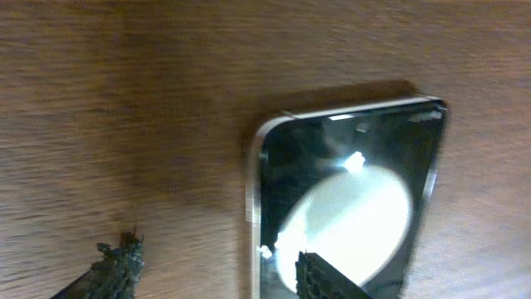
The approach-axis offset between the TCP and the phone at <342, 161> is 0.7in.
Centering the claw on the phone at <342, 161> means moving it 1.5in right and 1.1in up.
